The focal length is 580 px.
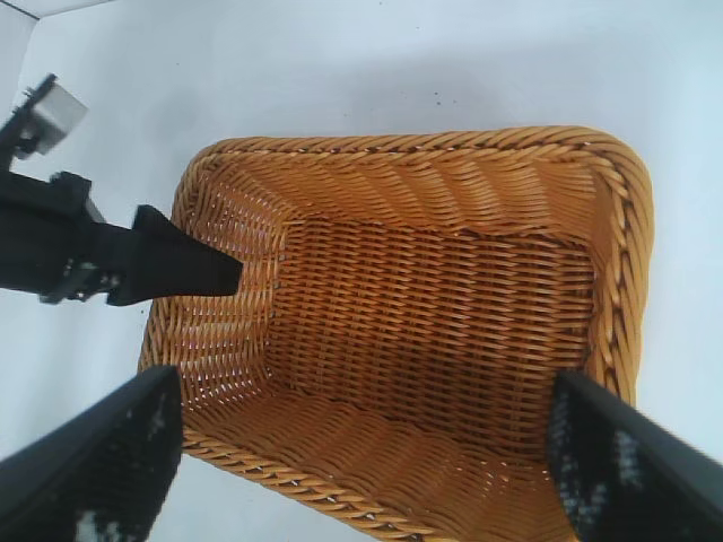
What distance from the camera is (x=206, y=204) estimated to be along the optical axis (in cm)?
35.8

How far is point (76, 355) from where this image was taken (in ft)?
1.712

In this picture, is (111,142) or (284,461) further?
(111,142)

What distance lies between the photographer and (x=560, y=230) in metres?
0.315

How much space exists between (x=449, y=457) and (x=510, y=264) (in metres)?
0.111

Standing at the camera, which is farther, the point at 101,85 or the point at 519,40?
the point at 101,85

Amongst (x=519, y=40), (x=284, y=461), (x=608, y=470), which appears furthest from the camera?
(x=519, y=40)

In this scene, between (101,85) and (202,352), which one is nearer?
(202,352)

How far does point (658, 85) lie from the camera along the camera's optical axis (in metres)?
0.316

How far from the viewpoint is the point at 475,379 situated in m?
0.327

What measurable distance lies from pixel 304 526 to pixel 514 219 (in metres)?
0.232

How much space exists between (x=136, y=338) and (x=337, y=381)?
208mm

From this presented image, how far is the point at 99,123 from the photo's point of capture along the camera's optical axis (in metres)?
0.577

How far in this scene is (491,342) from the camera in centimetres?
32.9

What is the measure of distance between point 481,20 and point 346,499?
0.302 meters

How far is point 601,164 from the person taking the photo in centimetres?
23.6

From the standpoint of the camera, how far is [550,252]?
1.047 ft

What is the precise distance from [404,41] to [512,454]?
0.918ft

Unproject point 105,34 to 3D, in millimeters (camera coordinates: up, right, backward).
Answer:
(233, -270, -609)

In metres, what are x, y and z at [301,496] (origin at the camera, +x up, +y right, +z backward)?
(-0.108, -0.029, -0.264)

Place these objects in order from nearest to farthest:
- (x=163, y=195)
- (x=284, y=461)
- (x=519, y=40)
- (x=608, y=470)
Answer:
(x=608, y=470), (x=284, y=461), (x=519, y=40), (x=163, y=195)

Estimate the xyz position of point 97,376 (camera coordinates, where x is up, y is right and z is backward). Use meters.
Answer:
(-0.102, -0.229, -0.502)

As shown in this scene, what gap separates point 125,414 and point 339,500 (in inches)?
7.09
